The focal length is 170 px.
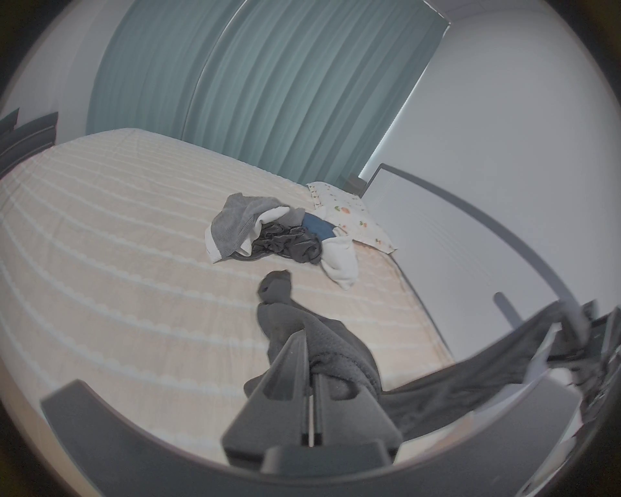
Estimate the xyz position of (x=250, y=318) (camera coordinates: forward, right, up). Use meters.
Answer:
(0.289, -0.112, -0.130)

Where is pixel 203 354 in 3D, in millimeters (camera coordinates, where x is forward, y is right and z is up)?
(201, -160, -160)

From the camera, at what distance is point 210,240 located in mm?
365

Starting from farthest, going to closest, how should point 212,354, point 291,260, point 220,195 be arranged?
point 220,195
point 291,260
point 212,354

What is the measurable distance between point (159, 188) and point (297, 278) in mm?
539

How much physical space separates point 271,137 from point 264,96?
36.5 centimetres

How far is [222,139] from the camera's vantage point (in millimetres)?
1236

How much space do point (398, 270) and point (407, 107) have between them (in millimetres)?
1452

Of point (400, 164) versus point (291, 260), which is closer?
point (291, 260)

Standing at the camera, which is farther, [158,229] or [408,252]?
[408,252]

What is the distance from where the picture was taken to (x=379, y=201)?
1082 millimetres

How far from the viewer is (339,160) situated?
150.2cm

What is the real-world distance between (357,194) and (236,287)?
129.4 centimetres

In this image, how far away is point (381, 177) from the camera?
3.739 ft

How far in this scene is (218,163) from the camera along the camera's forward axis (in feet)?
2.726

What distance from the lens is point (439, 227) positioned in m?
0.627

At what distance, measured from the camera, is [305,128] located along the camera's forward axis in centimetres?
127.0

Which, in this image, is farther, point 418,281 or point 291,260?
point 418,281

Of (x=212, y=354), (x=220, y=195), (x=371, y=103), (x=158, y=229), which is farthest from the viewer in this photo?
(x=371, y=103)

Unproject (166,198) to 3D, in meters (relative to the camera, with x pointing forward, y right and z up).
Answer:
(0.404, -0.439, 0.153)

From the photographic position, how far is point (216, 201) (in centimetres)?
52.3

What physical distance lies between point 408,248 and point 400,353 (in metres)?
0.536

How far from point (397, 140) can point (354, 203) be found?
0.675m
